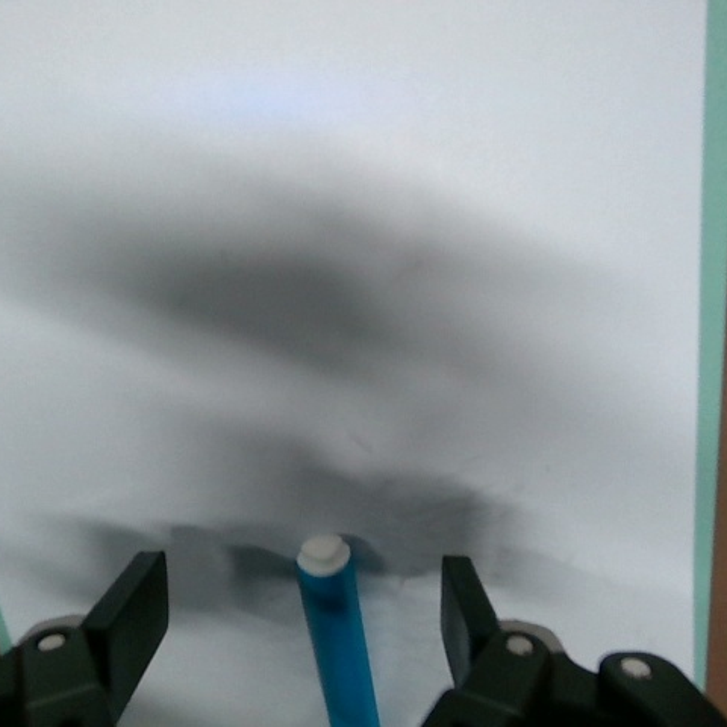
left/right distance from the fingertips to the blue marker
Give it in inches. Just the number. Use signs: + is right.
+0.3
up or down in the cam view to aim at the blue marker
down
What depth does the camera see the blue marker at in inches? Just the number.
6.6
